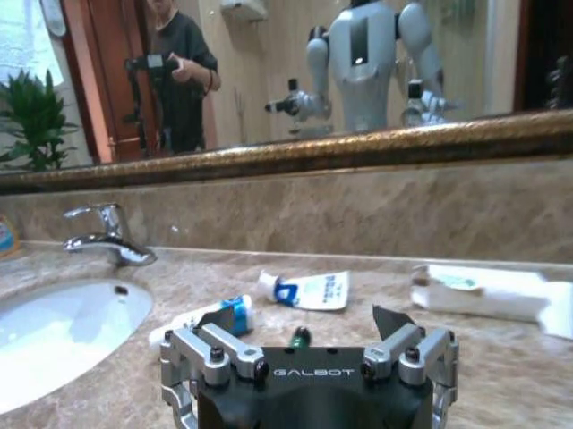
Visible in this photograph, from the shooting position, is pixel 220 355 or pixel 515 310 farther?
pixel 515 310

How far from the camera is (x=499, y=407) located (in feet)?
0.90

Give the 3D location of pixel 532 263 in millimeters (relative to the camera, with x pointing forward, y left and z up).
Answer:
(455, -387, -50)

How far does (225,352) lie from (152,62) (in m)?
1.69

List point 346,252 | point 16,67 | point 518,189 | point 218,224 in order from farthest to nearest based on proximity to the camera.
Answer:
point 16,67 > point 218,224 > point 346,252 > point 518,189

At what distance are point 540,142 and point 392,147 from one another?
0.668ft

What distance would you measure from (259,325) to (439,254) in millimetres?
326

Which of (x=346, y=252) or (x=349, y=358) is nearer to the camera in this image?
(x=349, y=358)

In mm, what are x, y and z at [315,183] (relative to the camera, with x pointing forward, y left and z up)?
(569, -53, 55)

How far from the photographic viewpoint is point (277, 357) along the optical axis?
0.14 metres

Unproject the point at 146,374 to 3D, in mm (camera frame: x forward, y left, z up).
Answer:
(382, 188, -153)

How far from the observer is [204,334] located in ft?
0.50

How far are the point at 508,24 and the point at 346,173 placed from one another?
4.773 feet

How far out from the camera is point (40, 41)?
4.520 feet

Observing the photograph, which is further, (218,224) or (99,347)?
(218,224)

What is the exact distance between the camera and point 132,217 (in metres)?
0.79

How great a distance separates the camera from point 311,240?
60.0 cm

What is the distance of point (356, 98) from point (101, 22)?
2102 mm

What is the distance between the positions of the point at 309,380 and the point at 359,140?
43.2cm

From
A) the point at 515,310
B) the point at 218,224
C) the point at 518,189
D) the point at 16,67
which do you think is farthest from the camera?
the point at 16,67

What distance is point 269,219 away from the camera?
62.6cm

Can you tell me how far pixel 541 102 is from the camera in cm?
121.9

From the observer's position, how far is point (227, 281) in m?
0.57
